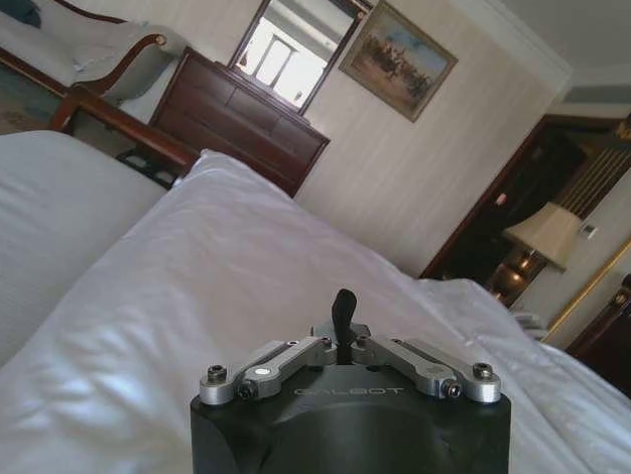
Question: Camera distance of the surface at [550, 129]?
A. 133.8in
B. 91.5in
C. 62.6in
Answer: A

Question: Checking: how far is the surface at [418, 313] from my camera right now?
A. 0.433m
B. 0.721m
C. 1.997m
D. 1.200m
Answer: D

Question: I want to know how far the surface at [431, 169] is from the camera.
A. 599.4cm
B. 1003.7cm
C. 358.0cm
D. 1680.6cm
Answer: C

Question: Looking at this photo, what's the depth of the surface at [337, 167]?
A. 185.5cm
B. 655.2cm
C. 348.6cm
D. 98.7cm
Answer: C

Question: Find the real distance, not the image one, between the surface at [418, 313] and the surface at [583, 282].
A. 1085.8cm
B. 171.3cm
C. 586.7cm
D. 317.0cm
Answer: B

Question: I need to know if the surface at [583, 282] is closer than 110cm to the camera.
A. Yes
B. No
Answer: B

